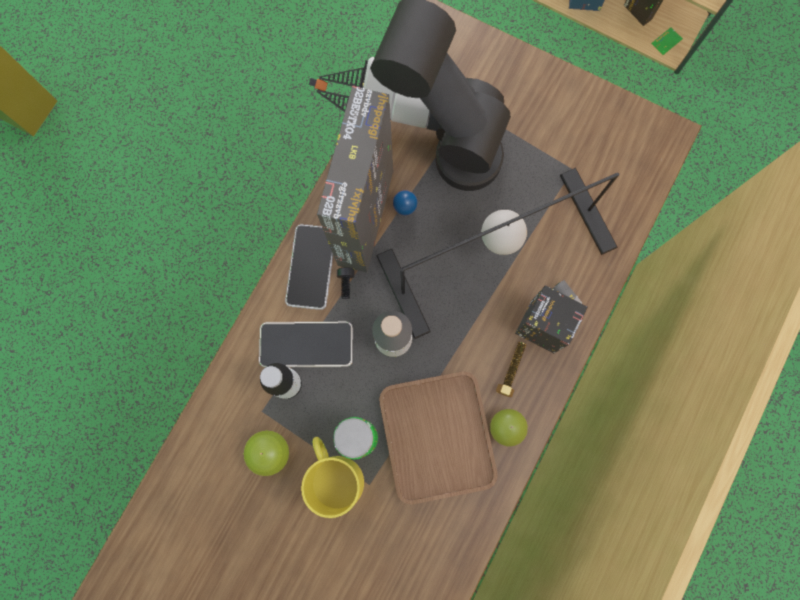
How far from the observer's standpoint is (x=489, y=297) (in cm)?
122.0

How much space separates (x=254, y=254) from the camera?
6.788ft

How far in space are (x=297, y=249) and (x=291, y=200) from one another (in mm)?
903

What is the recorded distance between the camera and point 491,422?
1.149 metres

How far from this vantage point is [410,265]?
1.042 metres

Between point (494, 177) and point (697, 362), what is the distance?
1.487ft

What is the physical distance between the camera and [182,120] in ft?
7.059

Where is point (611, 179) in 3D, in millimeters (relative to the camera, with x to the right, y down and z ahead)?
(325, -185, 1090)

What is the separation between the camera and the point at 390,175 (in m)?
1.235

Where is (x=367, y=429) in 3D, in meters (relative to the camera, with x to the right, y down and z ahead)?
(-0.048, 0.191, 1.047)

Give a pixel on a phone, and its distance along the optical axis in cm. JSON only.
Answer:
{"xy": [309, 269], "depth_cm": 122.5}

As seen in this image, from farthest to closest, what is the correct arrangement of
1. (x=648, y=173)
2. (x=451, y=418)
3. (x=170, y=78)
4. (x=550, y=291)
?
(x=170, y=78) → (x=648, y=173) → (x=451, y=418) → (x=550, y=291)

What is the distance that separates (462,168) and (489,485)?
0.522 meters

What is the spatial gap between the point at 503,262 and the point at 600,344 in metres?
0.852

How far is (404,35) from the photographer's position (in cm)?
93.7

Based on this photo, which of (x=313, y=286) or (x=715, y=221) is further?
(x=715, y=221)

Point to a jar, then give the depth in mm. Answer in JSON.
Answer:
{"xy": [355, 438], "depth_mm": 1045}

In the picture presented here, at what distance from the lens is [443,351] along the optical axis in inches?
47.37

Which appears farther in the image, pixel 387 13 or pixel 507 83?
pixel 387 13
